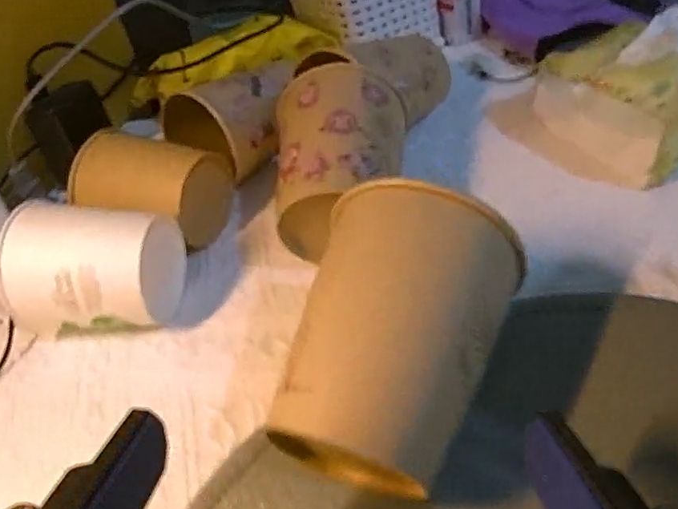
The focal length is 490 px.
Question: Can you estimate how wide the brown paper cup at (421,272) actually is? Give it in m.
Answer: about 0.056m

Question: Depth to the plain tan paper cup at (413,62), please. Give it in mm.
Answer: about 264mm

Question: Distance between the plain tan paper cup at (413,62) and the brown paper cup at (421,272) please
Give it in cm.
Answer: about 18.2cm

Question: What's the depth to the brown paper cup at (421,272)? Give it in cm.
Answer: about 13.5cm

